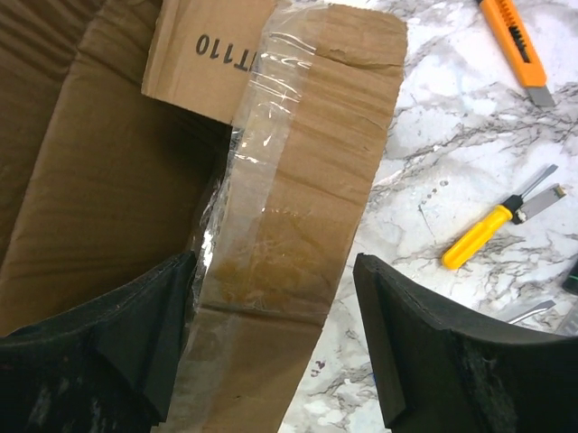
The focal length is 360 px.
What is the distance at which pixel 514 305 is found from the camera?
362mm

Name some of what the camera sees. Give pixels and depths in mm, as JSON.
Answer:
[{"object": "orange utility knife", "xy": [515, 46], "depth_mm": 351}, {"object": "yellow-handled screwdriver", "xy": [488, 233], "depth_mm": 350}]

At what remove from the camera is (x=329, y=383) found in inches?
14.80

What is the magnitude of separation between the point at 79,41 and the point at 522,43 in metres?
0.391

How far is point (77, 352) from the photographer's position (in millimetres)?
72

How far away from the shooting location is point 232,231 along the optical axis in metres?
0.152

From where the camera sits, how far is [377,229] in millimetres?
372

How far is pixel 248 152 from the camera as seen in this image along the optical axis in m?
0.153

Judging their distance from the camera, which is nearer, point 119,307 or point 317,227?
point 119,307

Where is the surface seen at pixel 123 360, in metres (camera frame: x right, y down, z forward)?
(-0.044, 0.037, 0.092)

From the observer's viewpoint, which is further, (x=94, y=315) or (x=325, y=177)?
(x=325, y=177)

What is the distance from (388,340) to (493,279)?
308 mm

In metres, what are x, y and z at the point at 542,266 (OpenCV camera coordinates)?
(0.258, 0.049, 0.360)

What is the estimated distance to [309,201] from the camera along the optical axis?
15.9cm

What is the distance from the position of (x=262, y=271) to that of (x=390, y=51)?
12.1 cm

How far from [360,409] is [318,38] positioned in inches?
14.21

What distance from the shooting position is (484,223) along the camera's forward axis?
35.3cm

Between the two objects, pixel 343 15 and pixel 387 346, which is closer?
pixel 387 346
